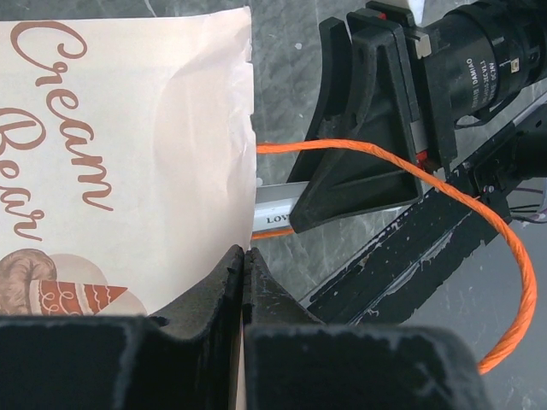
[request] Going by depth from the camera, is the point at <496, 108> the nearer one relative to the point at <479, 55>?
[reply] no
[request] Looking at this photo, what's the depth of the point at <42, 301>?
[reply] 181 mm, roughly.
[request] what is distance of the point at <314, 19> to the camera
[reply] Roughly 373 mm.
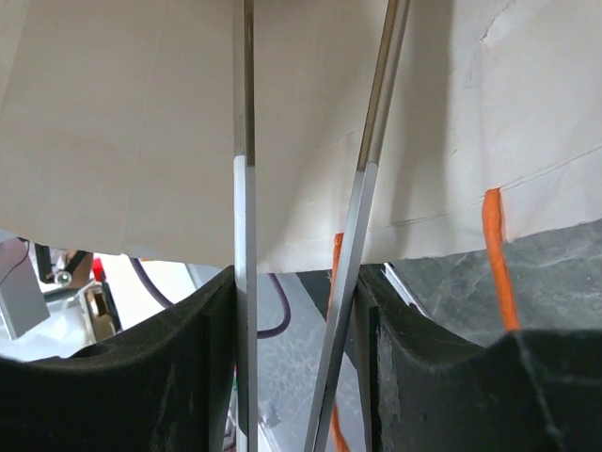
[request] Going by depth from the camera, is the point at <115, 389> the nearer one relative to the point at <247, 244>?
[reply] yes
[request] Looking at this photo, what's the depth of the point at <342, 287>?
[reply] 123 mm, roughly.
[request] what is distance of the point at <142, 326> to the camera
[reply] Roughly 94 mm.
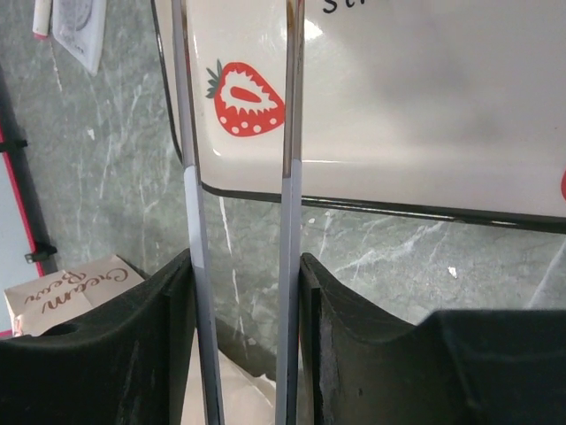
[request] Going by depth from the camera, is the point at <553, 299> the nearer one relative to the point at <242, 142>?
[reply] yes
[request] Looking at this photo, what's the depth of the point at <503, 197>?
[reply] 164 mm, roughly.
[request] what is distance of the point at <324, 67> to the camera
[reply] Roughly 204 mm.
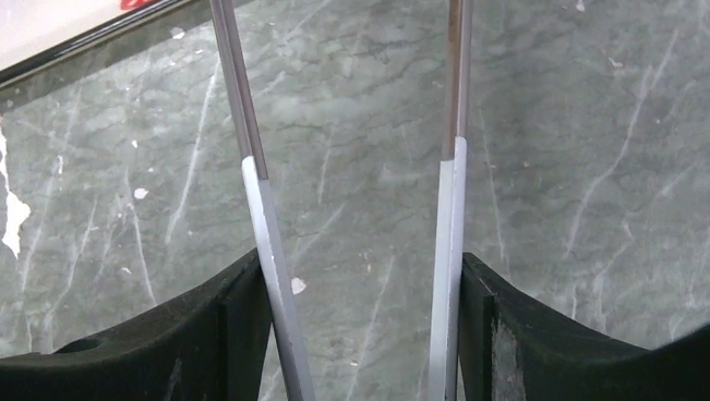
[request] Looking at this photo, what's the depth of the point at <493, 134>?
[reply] 253 mm, roughly.
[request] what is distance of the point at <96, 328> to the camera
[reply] Roughly 292 mm.
